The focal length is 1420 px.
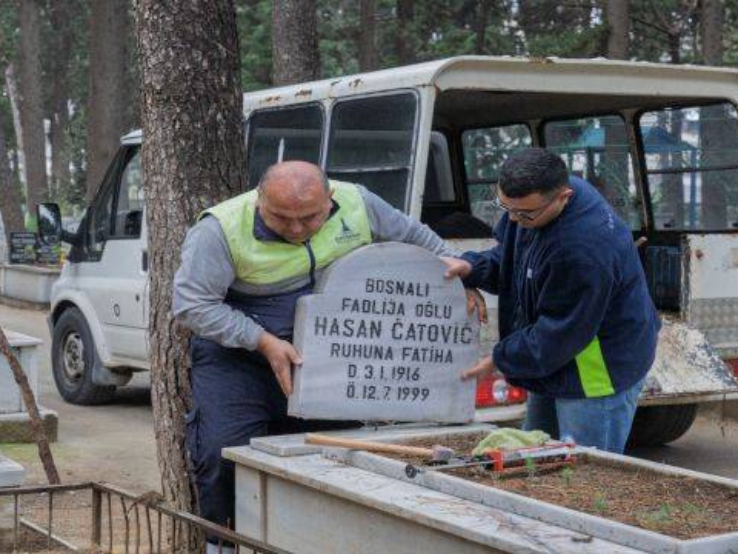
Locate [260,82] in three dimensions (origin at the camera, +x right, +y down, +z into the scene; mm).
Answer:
(-2721, -4883, 35697)

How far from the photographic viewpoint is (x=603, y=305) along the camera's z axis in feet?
15.3

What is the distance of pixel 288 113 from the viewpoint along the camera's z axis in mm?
9088

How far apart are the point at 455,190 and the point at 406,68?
248 centimetres

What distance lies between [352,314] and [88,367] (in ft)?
24.2

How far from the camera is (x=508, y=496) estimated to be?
12.1ft

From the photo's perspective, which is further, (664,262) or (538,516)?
(664,262)

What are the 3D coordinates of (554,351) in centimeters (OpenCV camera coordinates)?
(61, 24, 466)

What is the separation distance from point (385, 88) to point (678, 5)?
2322 cm

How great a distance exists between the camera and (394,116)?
8.00m

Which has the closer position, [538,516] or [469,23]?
[538,516]

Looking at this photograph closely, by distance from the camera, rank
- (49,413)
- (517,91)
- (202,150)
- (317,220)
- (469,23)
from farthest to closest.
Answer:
(469,23)
(49,413)
(517,91)
(202,150)
(317,220)

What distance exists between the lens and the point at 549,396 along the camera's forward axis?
197 inches

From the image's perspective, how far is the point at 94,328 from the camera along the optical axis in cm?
1144

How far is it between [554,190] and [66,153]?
48800mm

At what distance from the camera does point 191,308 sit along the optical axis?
454 centimetres

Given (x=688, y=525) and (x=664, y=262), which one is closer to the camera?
(x=688, y=525)

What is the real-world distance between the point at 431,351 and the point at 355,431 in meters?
0.37

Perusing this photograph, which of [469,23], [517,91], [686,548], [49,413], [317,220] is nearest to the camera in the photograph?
[686,548]

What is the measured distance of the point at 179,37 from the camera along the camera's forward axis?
18.1 ft

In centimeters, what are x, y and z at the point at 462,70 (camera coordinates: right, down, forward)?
(51, -113, 779)

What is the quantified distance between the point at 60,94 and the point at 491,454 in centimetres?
5270

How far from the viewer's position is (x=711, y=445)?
407 inches
